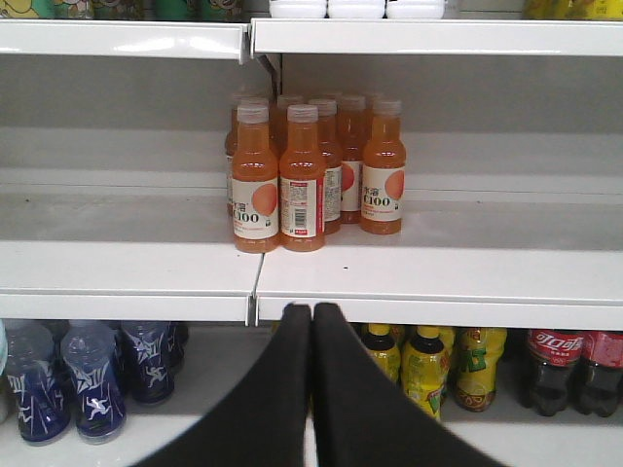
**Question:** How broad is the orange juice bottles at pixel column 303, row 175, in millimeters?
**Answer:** About 58 millimeters, judging by the image.

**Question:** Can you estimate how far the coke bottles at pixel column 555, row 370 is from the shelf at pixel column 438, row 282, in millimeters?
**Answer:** I'd say 309 millimeters.

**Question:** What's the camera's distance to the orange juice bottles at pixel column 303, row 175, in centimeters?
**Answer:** Depth: 63.1 centimeters.

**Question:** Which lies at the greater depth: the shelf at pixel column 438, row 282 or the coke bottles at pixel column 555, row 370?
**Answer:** The farther one is the coke bottles.

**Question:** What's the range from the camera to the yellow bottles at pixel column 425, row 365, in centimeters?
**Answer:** I'd say 67.1 centimeters.

